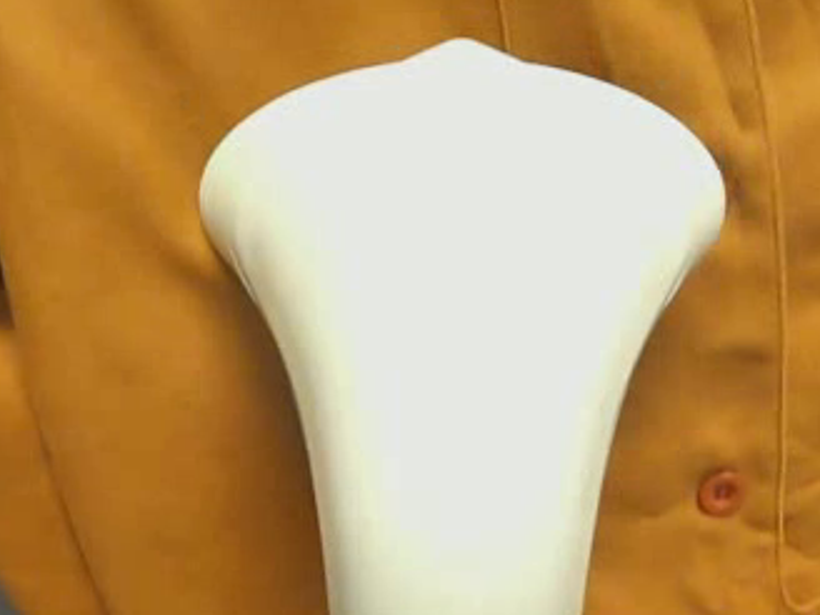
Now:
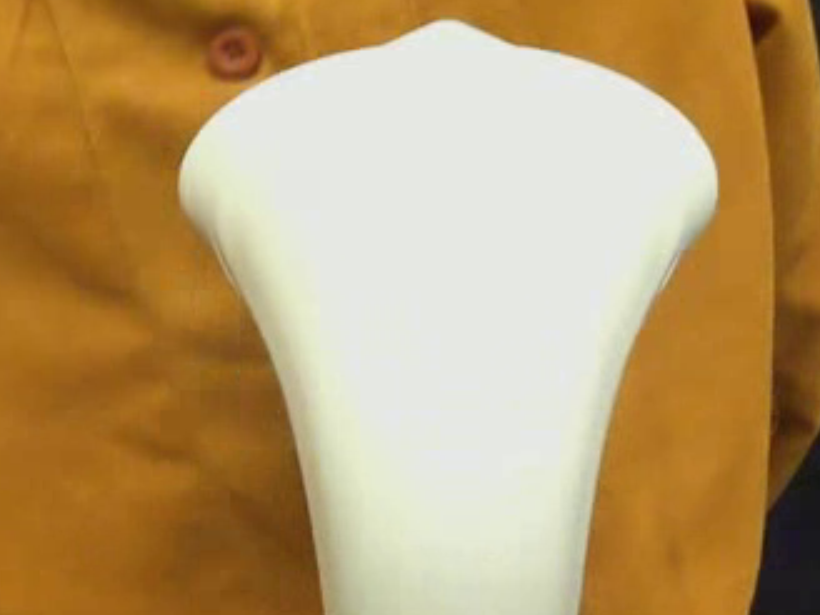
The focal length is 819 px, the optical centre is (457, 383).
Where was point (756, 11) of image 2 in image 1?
out of view
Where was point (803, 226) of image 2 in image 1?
out of view
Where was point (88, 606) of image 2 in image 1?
out of view
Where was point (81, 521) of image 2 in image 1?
out of view
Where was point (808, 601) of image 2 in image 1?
out of view
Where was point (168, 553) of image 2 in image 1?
out of view
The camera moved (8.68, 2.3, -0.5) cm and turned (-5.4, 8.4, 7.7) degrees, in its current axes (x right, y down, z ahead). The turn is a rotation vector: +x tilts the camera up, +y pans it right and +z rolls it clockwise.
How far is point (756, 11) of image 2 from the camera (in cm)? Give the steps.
In image 1: out of view, so can't triangulate
Estimated depth ≈ 25.6 cm
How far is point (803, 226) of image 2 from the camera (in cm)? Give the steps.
In image 1: out of view, so can't triangulate
Estimated depth ≈ 32.0 cm
